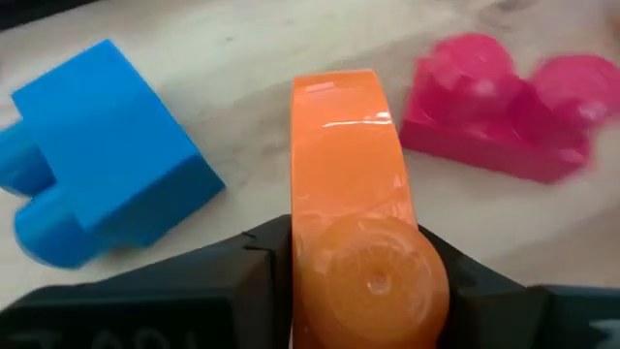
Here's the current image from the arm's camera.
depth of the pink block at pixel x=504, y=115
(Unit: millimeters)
111 millimeters, roughly.
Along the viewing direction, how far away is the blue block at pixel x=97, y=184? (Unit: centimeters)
The depth is 9.1 centimeters.
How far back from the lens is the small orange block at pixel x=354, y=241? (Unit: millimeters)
Estimated at 63 millimeters.
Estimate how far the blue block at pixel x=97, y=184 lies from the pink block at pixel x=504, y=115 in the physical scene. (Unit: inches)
Around 5.3 inches.
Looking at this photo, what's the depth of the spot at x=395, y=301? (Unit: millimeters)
58 millimeters, roughly.
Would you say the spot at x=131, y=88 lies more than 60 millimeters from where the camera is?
yes
